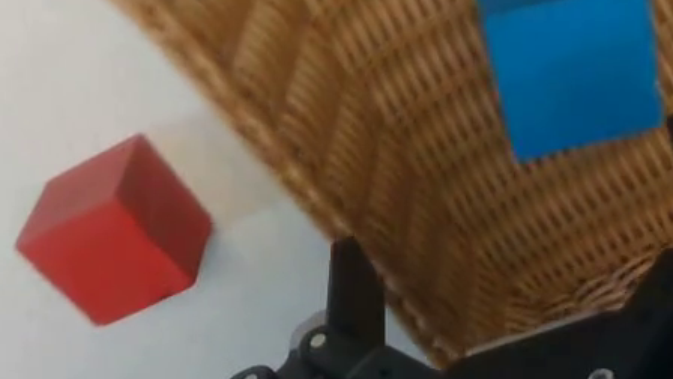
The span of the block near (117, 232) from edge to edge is 66 mm.
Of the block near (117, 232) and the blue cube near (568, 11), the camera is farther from the block.
